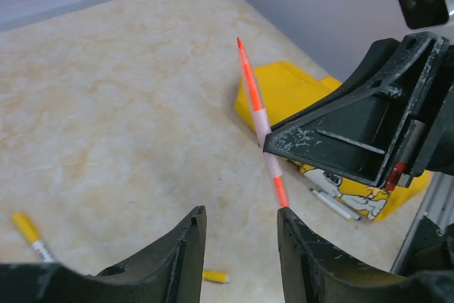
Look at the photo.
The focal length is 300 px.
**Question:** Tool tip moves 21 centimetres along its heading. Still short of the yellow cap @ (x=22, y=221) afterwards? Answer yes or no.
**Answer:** no

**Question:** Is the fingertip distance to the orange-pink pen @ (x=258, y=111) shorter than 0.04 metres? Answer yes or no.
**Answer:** no

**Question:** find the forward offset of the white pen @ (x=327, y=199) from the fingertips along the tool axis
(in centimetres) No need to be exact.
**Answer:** 22 centimetres.

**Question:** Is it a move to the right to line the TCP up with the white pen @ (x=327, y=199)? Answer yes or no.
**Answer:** yes

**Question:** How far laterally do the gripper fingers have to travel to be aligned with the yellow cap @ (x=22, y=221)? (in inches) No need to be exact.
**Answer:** My estimate is 10 inches left.

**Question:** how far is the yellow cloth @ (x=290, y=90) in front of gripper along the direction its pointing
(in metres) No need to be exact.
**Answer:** 0.39 metres along the approach axis.

